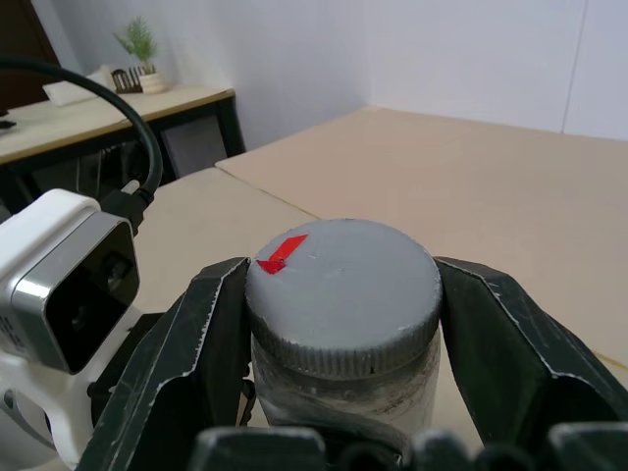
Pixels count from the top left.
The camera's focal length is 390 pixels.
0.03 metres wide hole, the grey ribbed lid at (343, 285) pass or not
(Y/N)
N.
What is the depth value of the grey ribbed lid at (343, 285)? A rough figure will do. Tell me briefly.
Looking through the camera, the grey ribbed lid at (343, 285) is about 9 centimetres away.
